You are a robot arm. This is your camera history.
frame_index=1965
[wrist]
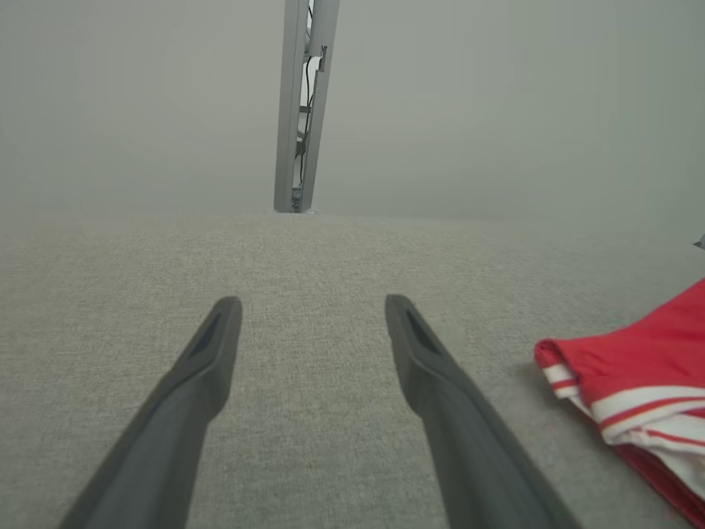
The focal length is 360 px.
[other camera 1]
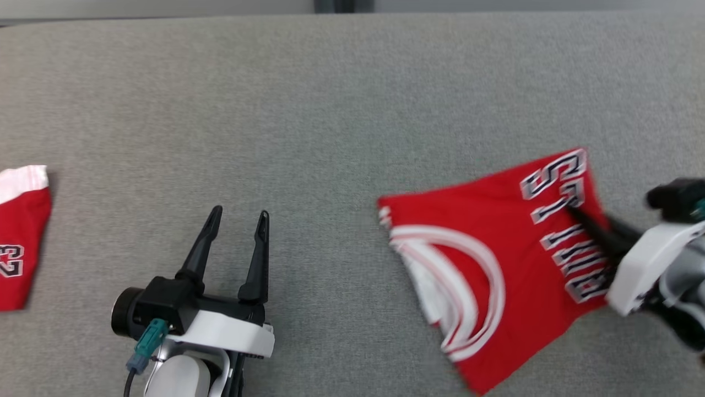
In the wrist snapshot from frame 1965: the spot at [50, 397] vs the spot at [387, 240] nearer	The spot at [50, 397].
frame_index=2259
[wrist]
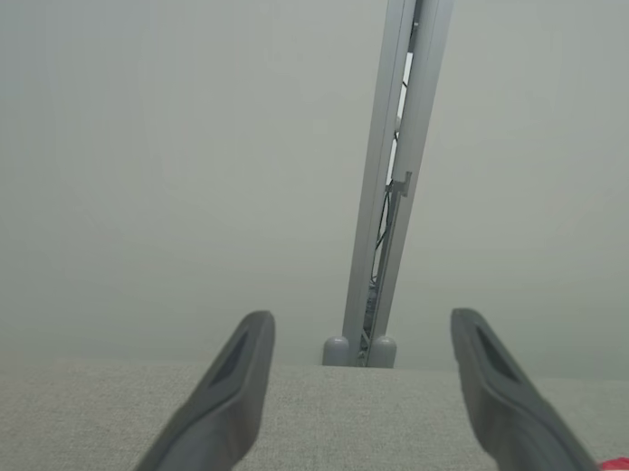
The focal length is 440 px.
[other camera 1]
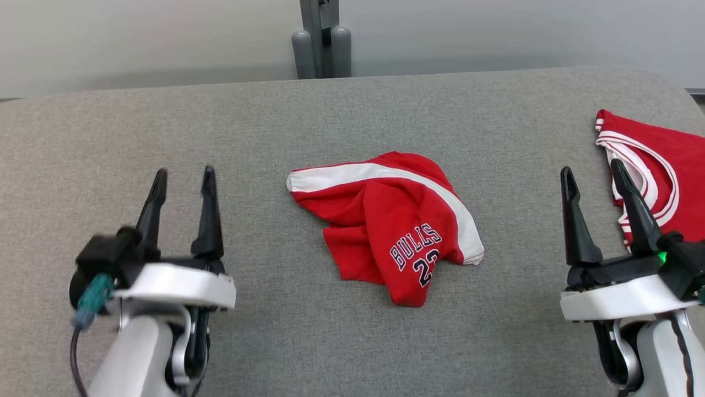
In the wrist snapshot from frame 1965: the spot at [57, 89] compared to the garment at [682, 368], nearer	The garment at [682, 368].
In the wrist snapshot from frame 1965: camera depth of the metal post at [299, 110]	58 centimetres.
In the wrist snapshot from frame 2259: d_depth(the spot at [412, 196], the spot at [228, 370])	53 centimetres.
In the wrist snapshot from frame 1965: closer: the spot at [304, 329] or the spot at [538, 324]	The spot at [304, 329].
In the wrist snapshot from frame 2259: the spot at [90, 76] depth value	57 centimetres.
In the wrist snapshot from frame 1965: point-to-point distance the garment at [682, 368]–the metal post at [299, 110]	55 centimetres.
